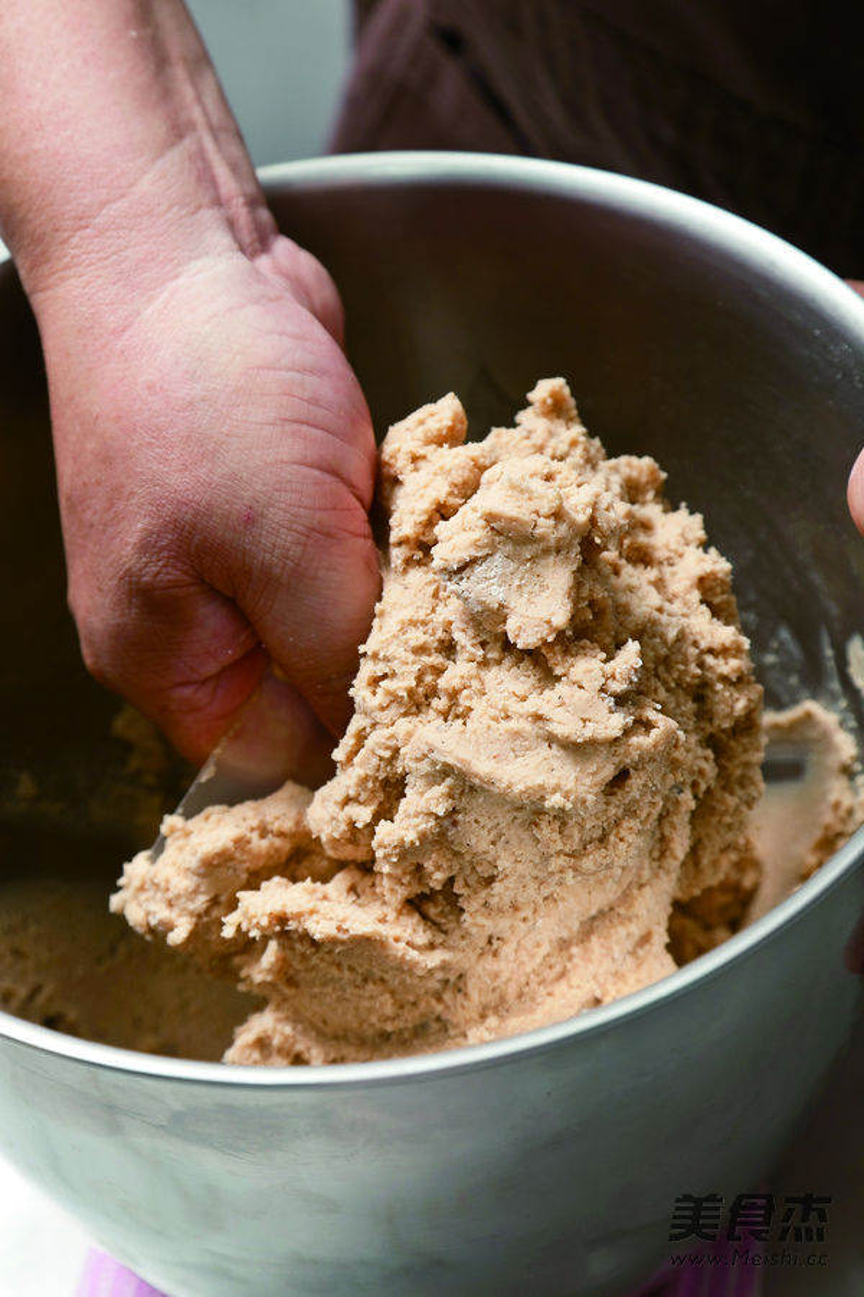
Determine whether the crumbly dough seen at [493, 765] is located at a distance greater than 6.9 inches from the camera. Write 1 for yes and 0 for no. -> 1
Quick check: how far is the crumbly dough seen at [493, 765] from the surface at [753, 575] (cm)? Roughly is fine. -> approximately 15 centimetres
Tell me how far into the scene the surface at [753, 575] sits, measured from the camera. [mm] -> approximately 503 millimetres
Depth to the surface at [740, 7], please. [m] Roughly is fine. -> approximately 0.57 metres
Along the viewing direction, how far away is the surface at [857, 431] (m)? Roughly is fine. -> approximately 0.44 metres
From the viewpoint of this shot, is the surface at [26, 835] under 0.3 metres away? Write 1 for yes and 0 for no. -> 0
